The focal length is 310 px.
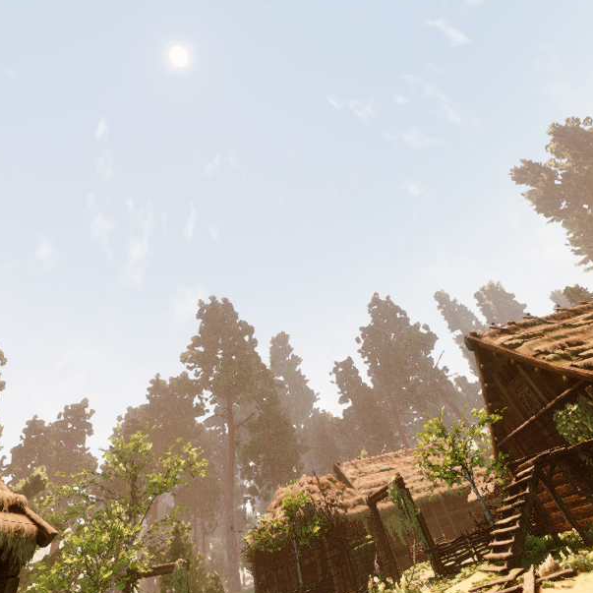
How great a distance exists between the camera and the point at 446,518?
24087 millimetres

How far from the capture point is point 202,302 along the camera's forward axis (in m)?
78.4

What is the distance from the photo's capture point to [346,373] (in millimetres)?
75006

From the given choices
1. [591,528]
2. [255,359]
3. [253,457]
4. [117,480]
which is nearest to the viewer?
[591,528]

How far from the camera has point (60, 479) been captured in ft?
187

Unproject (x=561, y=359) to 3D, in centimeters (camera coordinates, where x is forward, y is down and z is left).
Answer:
(1112, 228, -947)

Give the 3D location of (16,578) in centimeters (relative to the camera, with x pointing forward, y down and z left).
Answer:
(623, 543, 538)

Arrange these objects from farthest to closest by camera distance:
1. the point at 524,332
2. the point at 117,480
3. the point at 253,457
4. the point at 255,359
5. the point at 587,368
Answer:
1. the point at 255,359
2. the point at 253,457
3. the point at 117,480
4. the point at 524,332
5. the point at 587,368

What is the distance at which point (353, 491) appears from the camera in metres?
23.2

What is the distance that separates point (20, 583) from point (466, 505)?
3587 cm

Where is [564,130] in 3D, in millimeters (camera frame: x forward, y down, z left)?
(74863, -40370, -65419)

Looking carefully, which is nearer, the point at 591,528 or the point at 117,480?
the point at 591,528

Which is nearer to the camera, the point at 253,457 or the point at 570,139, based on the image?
the point at 253,457

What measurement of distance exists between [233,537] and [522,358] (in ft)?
176

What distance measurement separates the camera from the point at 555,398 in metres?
11.9

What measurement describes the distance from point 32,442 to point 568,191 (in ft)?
390

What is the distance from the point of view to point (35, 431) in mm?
49149

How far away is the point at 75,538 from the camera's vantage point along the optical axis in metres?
14.1

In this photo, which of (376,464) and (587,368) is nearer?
(587,368)

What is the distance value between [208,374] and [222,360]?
176 inches

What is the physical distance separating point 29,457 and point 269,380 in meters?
37.8

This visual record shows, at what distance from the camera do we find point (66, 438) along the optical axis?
54.5 m

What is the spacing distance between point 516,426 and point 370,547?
928cm
